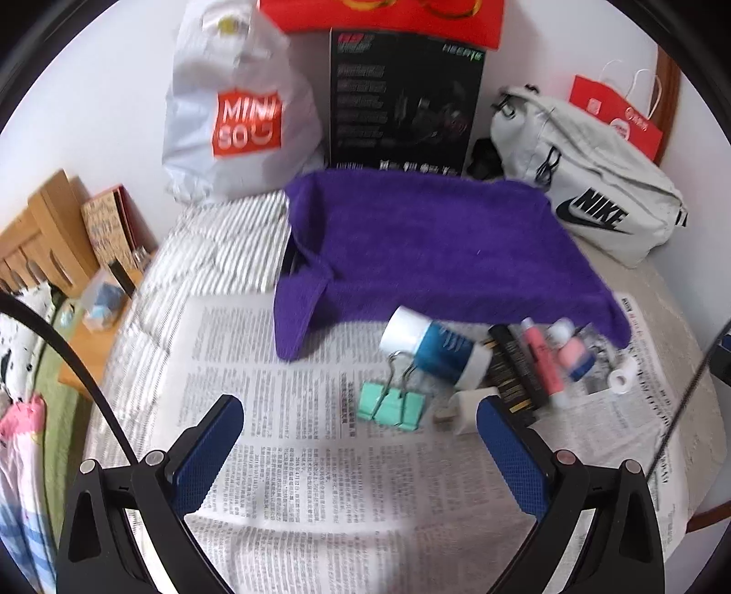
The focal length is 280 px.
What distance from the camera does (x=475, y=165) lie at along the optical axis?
0.411 metres

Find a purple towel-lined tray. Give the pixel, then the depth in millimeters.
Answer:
(434, 242), 288 millimeters

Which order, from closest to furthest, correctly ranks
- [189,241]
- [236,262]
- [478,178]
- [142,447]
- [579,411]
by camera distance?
[142,447]
[579,411]
[236,262]
[189,241]
[478,178]

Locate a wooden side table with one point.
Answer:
(93, 354)

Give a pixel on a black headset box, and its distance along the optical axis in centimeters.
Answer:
[405, 101], 29.4 centimeters

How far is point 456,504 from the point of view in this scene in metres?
0.142

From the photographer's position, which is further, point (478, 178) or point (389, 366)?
point (478, 178)

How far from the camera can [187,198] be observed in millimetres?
326

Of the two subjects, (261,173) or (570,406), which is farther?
(261,173)

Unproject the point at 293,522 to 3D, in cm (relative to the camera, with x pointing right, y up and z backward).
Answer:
(-4.1, -12.5, -13.5)

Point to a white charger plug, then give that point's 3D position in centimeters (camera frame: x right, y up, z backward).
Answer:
(466, 407), at (6.7, -5.7, -16.2)

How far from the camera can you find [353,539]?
0.421 ft

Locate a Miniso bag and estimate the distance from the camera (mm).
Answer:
(238, 110), 234 mm

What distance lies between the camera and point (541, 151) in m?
0.281

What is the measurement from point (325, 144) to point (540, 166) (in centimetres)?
31.6

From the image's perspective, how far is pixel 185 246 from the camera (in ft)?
0.957

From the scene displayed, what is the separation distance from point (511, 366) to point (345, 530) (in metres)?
0.167

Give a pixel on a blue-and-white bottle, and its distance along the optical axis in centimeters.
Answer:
[430, 347], 18.0 centimeters

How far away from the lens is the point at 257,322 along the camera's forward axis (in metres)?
0.224

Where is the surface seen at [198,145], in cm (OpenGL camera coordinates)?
(-20.3, 21.6, -26.0)

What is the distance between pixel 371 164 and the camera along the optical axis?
0.376 m

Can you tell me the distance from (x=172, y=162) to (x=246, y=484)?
40.4 centimetres

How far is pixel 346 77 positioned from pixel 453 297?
0.314 metres
